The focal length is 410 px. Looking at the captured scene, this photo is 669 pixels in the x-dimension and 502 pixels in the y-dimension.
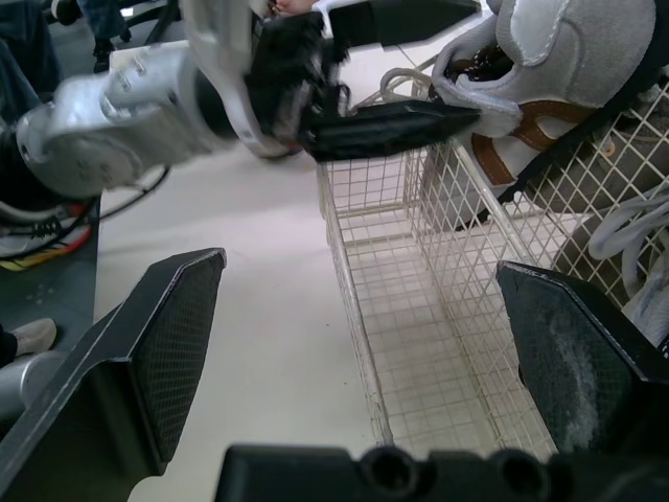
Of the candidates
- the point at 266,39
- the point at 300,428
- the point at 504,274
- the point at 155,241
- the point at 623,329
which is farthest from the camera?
the point at 155,241

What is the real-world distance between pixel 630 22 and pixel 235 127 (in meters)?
0.156

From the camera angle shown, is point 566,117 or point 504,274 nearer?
point 504,274

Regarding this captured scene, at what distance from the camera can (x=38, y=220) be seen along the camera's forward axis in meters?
0.285

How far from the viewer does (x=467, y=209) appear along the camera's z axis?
260 millimetres

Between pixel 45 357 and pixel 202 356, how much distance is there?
395 mm

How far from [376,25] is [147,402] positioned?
0.630 ft

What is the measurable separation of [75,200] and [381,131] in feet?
0.679

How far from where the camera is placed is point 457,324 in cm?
27.6

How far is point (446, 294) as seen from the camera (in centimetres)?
29.1

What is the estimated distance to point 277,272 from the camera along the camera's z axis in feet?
1.054

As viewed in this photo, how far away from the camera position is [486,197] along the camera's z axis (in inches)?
6.97

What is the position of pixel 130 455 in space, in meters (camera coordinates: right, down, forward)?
(-0.031, 0.032, 0.064)

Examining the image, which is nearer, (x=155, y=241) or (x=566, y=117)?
(x=566, y=117)

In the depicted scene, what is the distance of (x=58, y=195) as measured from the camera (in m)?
0.261

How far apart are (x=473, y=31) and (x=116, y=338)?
19.5cm

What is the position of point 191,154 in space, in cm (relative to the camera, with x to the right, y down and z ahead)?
(-7.9, -5.3, 23.6)

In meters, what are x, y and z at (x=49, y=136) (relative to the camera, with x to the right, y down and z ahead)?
(-0.150, -0.059, 0.222)

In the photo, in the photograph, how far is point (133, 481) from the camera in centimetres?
6.5

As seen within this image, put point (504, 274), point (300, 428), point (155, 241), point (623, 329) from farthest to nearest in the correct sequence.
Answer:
point (155, 241) > point (300, 428) > point (504, 274) > point (623, 329)

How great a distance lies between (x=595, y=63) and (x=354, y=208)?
0.707 feet

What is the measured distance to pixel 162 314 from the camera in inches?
2.69

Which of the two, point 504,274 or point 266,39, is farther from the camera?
point 266,39
